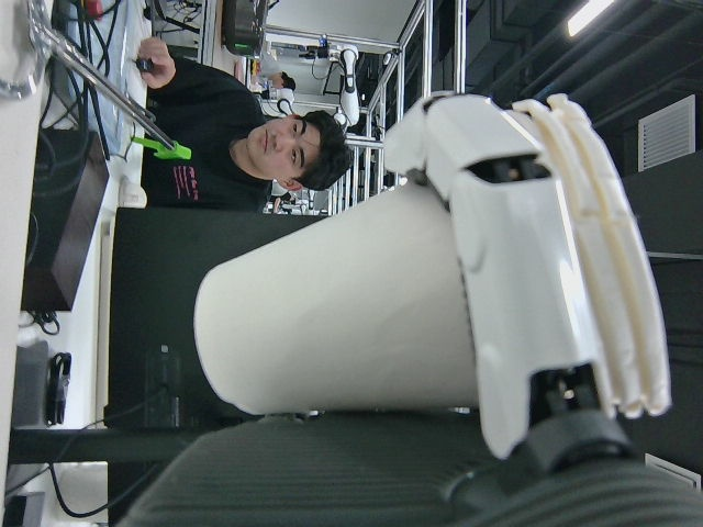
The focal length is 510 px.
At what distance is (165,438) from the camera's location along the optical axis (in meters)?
0.570

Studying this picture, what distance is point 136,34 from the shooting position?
1.057 metres

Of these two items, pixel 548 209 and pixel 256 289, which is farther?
pixel 256 289

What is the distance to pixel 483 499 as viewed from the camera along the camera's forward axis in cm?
8.2

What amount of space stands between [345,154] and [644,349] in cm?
124.2

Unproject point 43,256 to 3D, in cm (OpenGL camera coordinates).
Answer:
(-32.2, 1.1, -52.9)

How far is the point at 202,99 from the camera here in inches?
53.49

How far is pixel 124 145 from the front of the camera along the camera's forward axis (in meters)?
1.003

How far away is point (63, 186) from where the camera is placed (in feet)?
1.861

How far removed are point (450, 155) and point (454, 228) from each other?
0.052 ft

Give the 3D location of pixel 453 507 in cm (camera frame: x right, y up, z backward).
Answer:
(1.6, -3.9, -8.3)

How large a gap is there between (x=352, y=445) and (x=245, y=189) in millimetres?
1306

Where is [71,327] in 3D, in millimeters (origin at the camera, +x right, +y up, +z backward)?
(-431, -93, -781)

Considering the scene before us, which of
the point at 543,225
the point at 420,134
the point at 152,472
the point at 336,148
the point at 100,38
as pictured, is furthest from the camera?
the point at 336,148

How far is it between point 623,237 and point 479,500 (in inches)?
2.11

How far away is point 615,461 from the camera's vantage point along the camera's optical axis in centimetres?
7.8

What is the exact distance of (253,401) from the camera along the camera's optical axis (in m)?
0.128

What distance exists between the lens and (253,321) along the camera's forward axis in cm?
12.2

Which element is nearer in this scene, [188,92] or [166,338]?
[166,338]

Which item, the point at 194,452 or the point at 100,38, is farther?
the point at 100,38

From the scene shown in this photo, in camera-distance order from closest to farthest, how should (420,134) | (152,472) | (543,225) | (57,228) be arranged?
(543,225)
(420,134)
(57,228)
(152,472)

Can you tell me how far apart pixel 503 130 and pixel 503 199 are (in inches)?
0.76

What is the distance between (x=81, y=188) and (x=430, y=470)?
0.629 metres
